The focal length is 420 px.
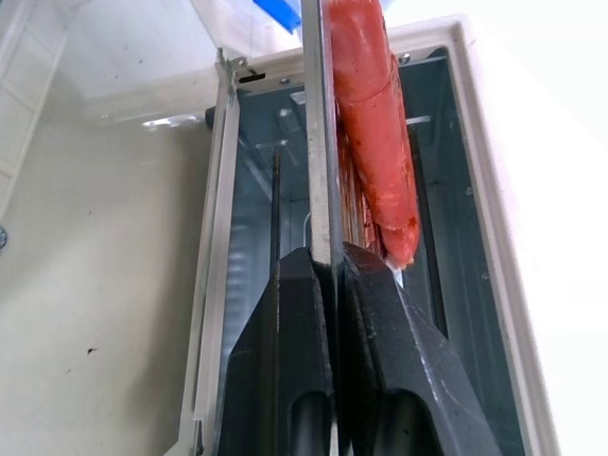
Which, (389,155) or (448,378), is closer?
(448,378)

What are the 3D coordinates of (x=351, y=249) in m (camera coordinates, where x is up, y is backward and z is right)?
(-0.004, -0.085, 0.010)

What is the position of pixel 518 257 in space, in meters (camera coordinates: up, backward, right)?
(-0.012, -0.180, 0.090)

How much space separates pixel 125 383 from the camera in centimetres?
20.2

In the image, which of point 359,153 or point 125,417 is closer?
point 359,153

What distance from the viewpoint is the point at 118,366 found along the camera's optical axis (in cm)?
19.9

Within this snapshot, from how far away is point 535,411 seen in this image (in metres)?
0.159

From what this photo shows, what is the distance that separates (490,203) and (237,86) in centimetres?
16.1

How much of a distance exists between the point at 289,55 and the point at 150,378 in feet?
0.661

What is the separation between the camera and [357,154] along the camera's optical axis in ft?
0.424

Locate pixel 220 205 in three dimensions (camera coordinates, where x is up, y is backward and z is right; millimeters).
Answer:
(12, -224, -45)

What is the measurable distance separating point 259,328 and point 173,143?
0.757 ft

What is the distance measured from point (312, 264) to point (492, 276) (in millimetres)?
135

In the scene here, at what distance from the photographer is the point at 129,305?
215 mm

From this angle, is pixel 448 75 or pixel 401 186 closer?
pixel 401 186

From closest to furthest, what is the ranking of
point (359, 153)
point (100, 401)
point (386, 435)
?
point (386, 435) < point (359, 153) < point (100, 401)

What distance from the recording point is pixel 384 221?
160 millimetres

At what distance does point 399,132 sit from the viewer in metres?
0.126

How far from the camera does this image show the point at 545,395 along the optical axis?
0.159 metres

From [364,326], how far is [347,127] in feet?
0.230

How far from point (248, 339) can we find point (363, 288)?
21 millimetres

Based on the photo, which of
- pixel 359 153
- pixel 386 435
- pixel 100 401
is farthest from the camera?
pixel 100 401

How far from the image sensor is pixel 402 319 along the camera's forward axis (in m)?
0.065
